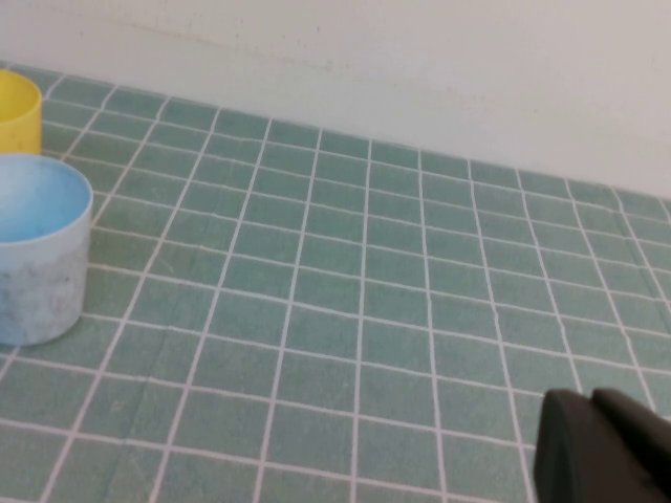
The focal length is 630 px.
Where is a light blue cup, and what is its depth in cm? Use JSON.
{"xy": [37, 246], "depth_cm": 31.1}
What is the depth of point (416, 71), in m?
0.591
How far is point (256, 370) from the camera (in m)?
0.387
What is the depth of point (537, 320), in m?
0.476
